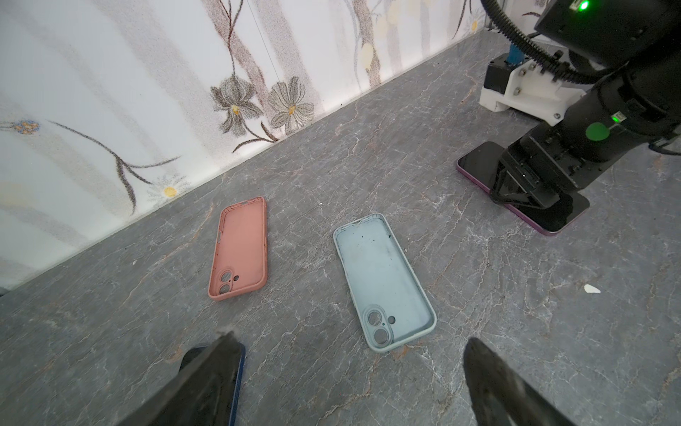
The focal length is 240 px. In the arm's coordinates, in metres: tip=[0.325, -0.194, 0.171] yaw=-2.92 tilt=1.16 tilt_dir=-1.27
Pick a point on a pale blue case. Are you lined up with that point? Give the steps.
Pale blue case: at (386, 291)
Going straight down, the gripper lands at: (380, 387)
Gap right in the image ≈ 0.017 m
Gap up in the image ≈ 0.082 m
Image right, in the arm's axes = (cos(yaw), sin(yaw)) = (cos(-2.92), sin(-2.92)) = (-0.976, -0.220)
Image up, in the arm's axes = (-sin(yaw), cos(yaw)) = (0.220, -0.976)
Move = gap right × image right + gap up × image up = 0.017 × (-0.976, -0.220) + 0.082 × (0.220, -0.976) = (0.001, -0.084) m
Goal = tip + move = (0.325, -0.194) + (0.001, -0.084) = (0.326, -0.278) m
Distance to move = √(0.001² + (-0.084)²) = 0.084 m
Lined up (within 0.02 m)? 0.084 ≥ 0.02, so no
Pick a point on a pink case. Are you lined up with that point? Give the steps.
Pink case: at (239, 259)
Going straight down, the gripper lands at: (380, 387)
Gap right in the image ≈ -0.181 m
Gap up in the image ≈ 0.142 m
Image right, in the arm's axes = (cos(yaw), sin(yaw)) = (cos(-2.92), sin(-2.92)) = (-0.976, -0.220)
Image up, in the arm's axes = (-sin(yaw), cos(yaw)) = (0.220, -0.976)
Move = gap right × image right + gap up × image up = -0.181 × (-0.976, -0.220) + 0.142 × (0.220, -0.976) = (0.208, -0.099) m
Goal = tip + move = (0.325, -0.194) + (0.208, -0.099) = (0.533, -0.293) m
Distance to move = √(0.208² + (-0.099)²) = 0.230 m
Lined up (within 0.02 m)? 0.230 ≥ 0.02, so no
